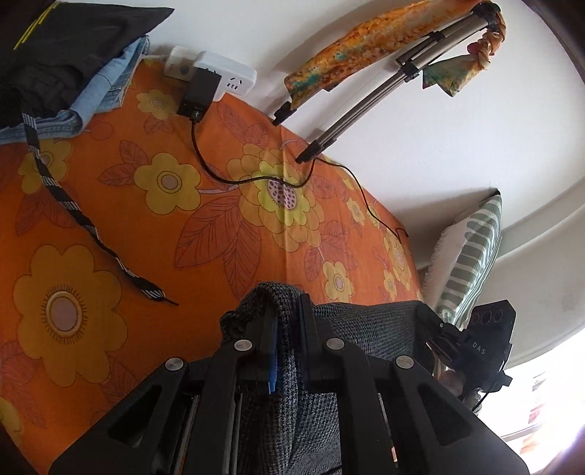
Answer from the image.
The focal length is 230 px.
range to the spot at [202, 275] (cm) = 18.5
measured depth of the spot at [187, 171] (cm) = 21.4
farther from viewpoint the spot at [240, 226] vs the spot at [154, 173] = spot at [240, 226]
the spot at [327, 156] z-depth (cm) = 47.5
